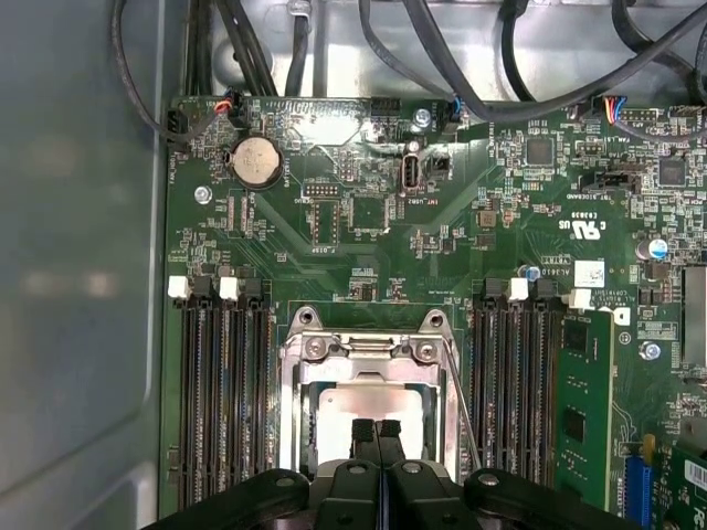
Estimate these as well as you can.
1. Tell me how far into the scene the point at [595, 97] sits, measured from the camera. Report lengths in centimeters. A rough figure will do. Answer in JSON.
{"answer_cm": 18}
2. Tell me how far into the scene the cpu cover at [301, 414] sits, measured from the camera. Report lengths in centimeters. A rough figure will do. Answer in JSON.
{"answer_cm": 19}
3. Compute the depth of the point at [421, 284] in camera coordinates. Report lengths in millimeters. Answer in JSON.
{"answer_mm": 189}
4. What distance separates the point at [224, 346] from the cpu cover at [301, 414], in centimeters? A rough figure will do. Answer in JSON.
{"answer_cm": 4}
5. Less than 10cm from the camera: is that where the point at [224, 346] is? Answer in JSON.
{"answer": false}
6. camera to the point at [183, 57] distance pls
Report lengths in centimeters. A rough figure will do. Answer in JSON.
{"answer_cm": 20}
